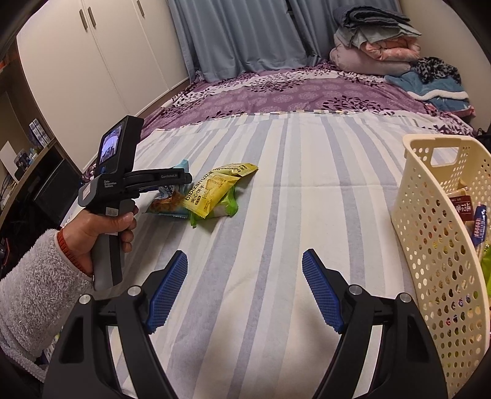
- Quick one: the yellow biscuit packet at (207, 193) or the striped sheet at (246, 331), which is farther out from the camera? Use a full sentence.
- Of the two, the striped sheet at (246, 331) and the yellow biscuit packet at (207, 193), the farther is the yellow biscuit packet.
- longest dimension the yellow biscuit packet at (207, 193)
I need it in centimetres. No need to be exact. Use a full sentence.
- The estimate for the length of the yellow biscuit packet at (207, 193) is 7 centimetres.
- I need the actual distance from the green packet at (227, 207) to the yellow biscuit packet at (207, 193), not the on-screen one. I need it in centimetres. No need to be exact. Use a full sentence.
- The estimated distance from the yellow biscuit packet at (207, 193) to the green packet at (227, 207) is 3 centimetres.
